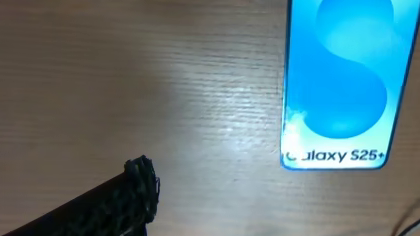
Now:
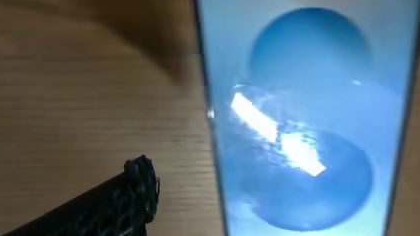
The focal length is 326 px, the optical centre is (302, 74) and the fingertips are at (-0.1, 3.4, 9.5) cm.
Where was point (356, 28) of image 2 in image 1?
out of view
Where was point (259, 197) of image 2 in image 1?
[309, 111]
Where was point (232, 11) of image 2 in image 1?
out of view
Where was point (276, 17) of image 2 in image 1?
out of view
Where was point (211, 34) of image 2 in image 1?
out of view
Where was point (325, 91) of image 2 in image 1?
[361, 36]
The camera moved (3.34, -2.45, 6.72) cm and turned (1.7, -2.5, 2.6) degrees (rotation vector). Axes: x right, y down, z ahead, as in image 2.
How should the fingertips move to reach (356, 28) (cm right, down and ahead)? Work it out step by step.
Same point in image 1: out of view, so can't triangulate
Estimated depth ≈ 11.0 cm
Right of the camera = (x - centre x) * depth / focal length = (356 - 302) * 11.0 / 326 = 1.8 cm
Down from the camera = (y - centre y) * depth / focal length = (28 - 74) * 11.0 / 326 = -1.6 cm
Offset = (right, down, depth) - fingertips = (1.8, -1.6, 11.0) - (-0.1, 3.4, 9.5) = (1.9, -5.0, 1.5) cm
Between the fingers? no
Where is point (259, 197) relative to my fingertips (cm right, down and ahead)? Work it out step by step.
Same point in image 1: (309, 111)
Lens distortion: small
Without the rotation = (309, 111) rotated by (-1.7, 2.5, -2.6) degrees = (325, 120)
Shift in y = 120 - 197 = -77 px
Pixels from centre = 120 - 74 = 46 px
Depth = (focal length * move down - pixels from centre * move ahead) / shift = (326 * (-2.45) - 46 * 6.72) / (-77) = (-798.7 - 309.12) / (-77) = -1107.82 / (-77) = 14.4 cm
Right of the camera = (x - centre x) * depth / focal length = (259 - 302) * 14.4 / 326 = -1.9 cm
Down from the camera = (y - centre y) * depth / focal length = (197 - 74) * 14.4 / 326 = 5.4 cm
Offset = (right, down, depth) - fingertips = (-1.9, 5.4, 14.4) - (-0.1, 3.4, 9.5) = (-1.8, 2.0, 4.9) cm
Between the fingers? no
